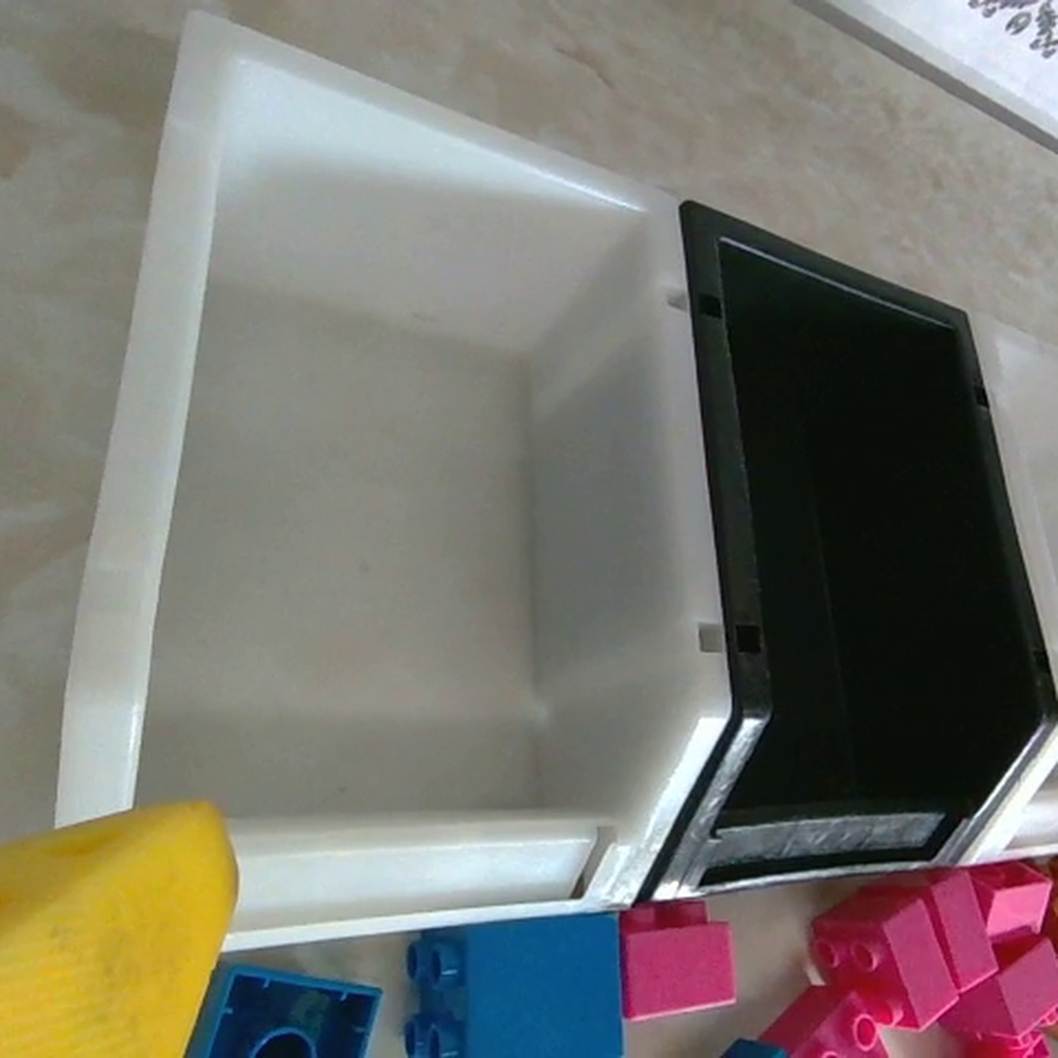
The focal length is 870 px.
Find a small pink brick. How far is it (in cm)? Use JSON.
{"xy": [1019, 997], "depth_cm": 27.1}
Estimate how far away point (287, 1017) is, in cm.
17.7
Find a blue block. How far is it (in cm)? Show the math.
Position in the image: (530, 986)
Edge pixels: (417, 986), (620, 986)
Apparent span = 620 - 417 = 203 px
Real span ≈ 4.7 cm
Depth = focal length × real span / apparent span = 870 × 4.7 / 203 = 20.1 cm
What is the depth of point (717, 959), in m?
0.22
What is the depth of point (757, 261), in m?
0.25
